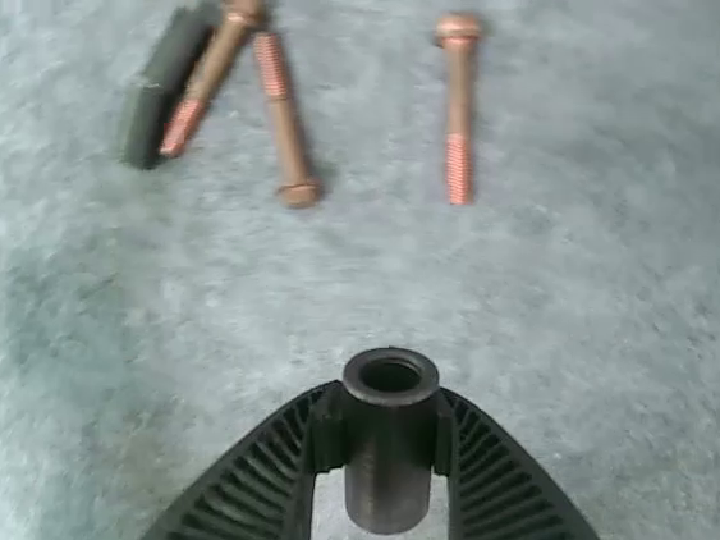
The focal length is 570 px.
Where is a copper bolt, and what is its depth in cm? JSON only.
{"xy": [299, 191], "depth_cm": 24.3}
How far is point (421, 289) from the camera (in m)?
0.257
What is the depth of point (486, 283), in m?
0.253
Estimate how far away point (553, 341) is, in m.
0.253
